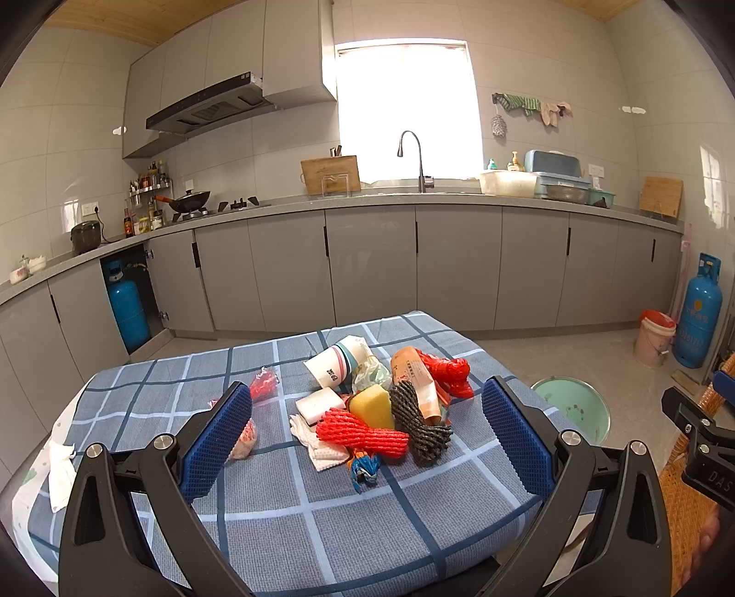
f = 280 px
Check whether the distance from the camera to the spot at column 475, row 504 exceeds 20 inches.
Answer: no
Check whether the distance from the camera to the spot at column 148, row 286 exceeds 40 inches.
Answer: yes
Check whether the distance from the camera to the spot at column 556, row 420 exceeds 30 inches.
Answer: no
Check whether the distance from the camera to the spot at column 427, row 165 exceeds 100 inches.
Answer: no
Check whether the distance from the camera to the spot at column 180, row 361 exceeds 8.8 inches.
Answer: yes
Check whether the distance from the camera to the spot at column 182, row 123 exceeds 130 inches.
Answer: no
